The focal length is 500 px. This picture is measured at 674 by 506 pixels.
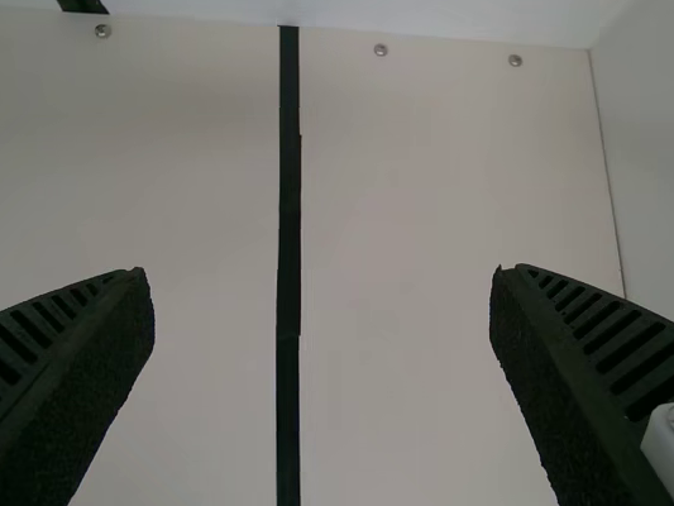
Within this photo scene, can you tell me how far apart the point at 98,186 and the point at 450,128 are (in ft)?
1.048

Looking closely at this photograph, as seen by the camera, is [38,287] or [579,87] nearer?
[38,287]

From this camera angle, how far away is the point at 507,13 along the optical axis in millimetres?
462

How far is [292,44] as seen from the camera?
1.551 feet

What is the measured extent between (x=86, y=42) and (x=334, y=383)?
373mm

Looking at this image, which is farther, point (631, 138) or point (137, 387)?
point (631, 138)

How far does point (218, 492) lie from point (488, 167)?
362mm

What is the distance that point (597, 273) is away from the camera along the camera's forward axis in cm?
45.5

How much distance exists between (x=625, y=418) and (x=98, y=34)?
0.511 metres

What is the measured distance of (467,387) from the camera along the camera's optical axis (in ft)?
1.364

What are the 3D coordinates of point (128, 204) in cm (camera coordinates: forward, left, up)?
(42.0, 17.4, 4.1)

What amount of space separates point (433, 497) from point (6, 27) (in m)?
0.542

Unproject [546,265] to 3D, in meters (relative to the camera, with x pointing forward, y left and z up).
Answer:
(0.451, -0.194, -0.011)

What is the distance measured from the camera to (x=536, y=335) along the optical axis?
0.088 meters

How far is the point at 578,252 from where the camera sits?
45.8 cm

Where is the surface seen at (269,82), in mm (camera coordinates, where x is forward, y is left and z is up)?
(461, 62, 158)

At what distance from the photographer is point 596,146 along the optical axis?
48.7 centimetres

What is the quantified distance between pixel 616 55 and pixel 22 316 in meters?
0.544

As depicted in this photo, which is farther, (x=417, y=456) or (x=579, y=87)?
(x=579, y=87)

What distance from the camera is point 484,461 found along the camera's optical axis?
1.322 ft

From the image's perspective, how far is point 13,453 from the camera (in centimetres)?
6.6
